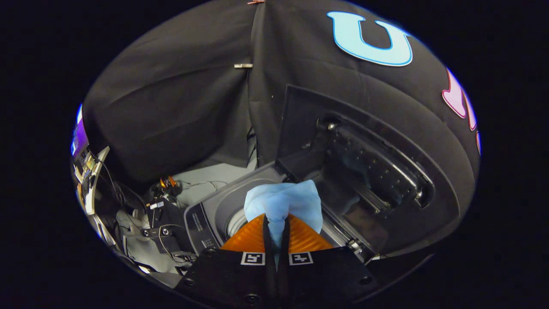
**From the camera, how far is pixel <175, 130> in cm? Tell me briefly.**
66.2 centimetres, roughly.

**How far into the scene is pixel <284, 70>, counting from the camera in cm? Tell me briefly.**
It's about 58.2 centimetres away.

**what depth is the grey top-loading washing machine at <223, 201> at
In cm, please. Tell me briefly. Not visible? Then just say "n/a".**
23.8 centimetres, roughly.

